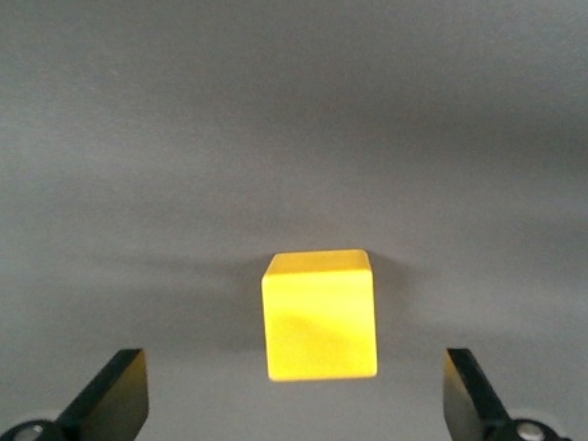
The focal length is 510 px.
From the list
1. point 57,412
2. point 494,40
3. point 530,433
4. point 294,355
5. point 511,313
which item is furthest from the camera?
point 57,412

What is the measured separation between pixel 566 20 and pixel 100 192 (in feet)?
0.844

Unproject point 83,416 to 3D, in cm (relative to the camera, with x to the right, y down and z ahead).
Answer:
(-4.8, 4.5, 12.1)

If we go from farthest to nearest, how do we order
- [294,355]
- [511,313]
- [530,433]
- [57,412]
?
[57,412] → [511,313] → [294,355] → [530,433]

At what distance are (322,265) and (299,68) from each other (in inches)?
3.96

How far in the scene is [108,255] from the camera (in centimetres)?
27.6

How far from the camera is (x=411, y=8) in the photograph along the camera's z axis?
0.815ft

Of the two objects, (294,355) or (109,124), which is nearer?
(294,355)

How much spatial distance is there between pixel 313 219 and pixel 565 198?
0.133 meters

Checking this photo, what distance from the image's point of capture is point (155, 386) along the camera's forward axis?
0.939 ft

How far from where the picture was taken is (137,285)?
278 millimetres

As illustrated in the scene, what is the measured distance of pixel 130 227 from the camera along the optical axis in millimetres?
273

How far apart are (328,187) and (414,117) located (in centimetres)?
5.7

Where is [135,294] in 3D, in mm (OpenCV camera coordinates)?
(-84, 39, 279)

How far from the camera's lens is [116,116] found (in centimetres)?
26.5

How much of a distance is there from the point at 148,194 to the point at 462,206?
16.5cm

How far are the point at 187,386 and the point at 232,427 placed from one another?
1.33 inches

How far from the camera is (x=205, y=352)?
11.08 inches

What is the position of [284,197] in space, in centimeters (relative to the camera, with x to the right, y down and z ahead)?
(-0.5, -1.2, 26.6)

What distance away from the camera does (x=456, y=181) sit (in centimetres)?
26.0

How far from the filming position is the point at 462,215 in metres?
0.262

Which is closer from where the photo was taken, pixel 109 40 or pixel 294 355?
pixel 294 355
